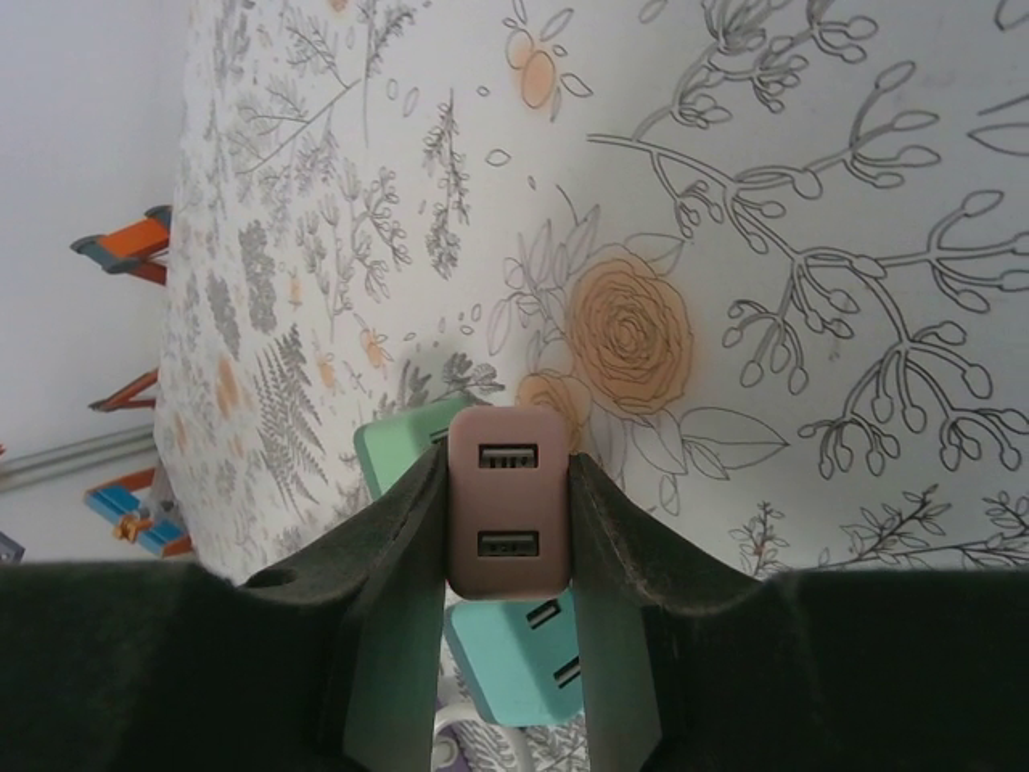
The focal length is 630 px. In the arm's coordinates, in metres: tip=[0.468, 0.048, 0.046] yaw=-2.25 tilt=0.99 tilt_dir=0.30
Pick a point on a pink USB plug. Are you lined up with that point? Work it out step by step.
Pink USB plug: pixel (507, 523)
Spot straight below the gripper: (600, 430)
Gap right in the image ~ 0.018 m (measured parallel to the ground, though from here the point appears left of the landing spot)
Gap up in the image ~ -0.001 m
Image right, in the arm's axes = (cos(yaw), sin(yaw)) = (cos(-2.25), sin(-2.25)) = (-0.628, -0.778)
Image up, in the arm's axes = (-sin(yaw), cos(yaw)) = (0.778, -0.628)
Move = gap right * image right + gap up * image up = 0.018 * (-0.628, -0.778) + (-0.001) * (0.778, -0.628) = (-0.012, -0.013) m
Target = tip + move = (0.468, 0.048) + (-0.012, -0.013) = (0.456, 0.035) m
Length of the move = sqrt((-0.012)**2 + (-0.013)**2) = 0.018 m
Lined up (within 0.02 m)? 0.018 < 0.02, so yes
